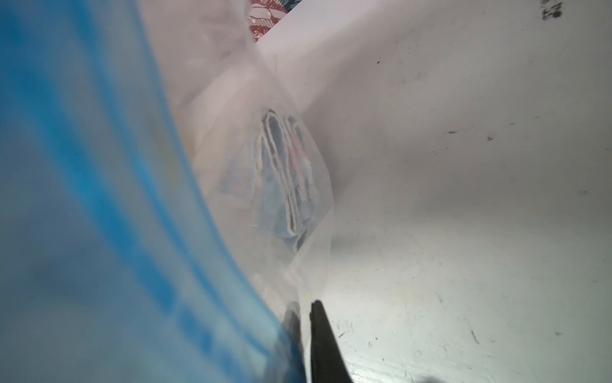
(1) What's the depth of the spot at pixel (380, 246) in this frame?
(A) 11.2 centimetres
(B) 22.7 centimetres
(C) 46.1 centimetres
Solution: B
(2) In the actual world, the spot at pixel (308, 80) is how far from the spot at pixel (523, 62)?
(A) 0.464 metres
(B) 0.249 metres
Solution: B
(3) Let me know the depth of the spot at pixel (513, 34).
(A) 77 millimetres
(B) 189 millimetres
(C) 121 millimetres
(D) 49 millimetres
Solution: B
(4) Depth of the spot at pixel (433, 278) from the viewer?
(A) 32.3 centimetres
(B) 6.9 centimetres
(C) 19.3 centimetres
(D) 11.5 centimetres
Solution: C
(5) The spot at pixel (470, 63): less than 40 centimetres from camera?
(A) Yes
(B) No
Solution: A
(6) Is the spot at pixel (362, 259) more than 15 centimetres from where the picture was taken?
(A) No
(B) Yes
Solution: B
